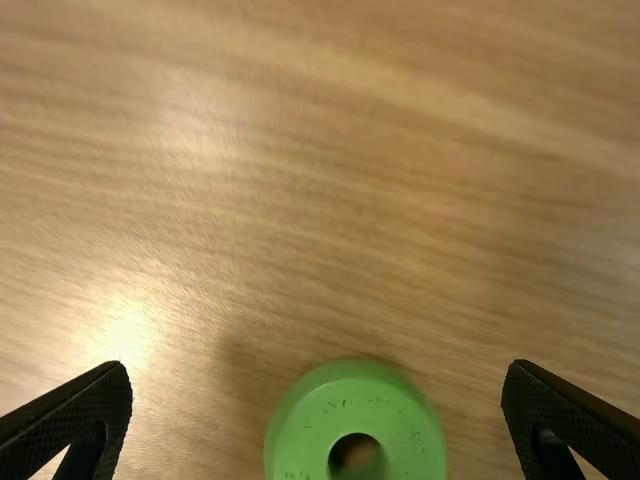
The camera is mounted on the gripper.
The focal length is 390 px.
[INFO] the surface at <581, 99> camera distance: 138 mm
[INFO] the surface at <67, 232> depth from viewpoint: 131 mm
[INFO] estimated depth of the surface at <481, 29>: 140 mm
[INFO] d(the surface at <67, 232>, the surface at <34, 31>): 76 mm
[INFO] real distance the surface at <496, 134> to the surface at <481, 29>: 40 mm
